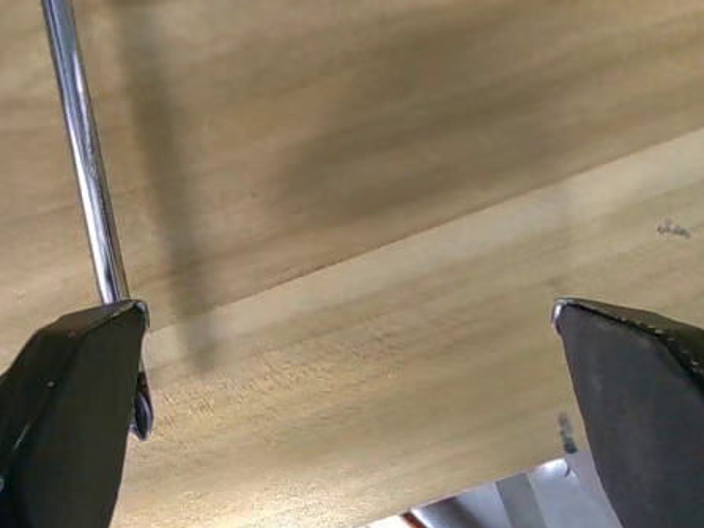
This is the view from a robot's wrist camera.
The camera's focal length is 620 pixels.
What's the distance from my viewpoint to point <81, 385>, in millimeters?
I'd estimate 73 mm.
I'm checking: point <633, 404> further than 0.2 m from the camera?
Nope.
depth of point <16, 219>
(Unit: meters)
0.128 m from the camera.
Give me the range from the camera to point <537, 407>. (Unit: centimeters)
Estimated at 13.7 cm.
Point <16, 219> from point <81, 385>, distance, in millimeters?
About 72 mm, straight-line.
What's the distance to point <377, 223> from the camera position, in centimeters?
I'd estimate 13.0 cm.
